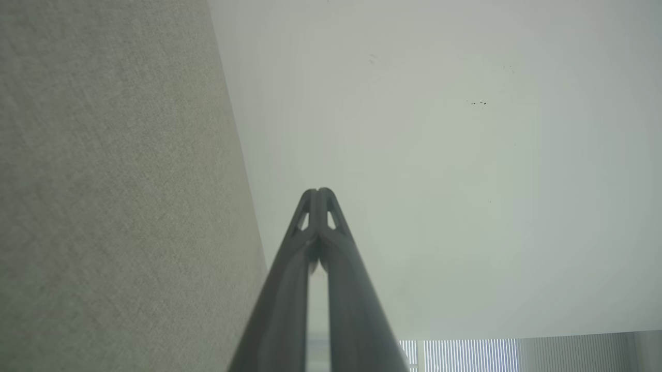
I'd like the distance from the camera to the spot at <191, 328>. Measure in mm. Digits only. 241
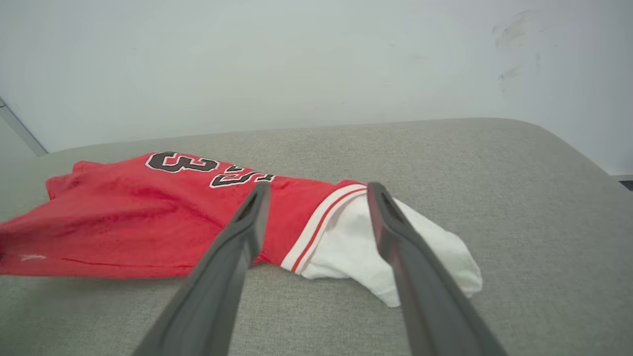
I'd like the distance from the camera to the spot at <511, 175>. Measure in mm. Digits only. 285
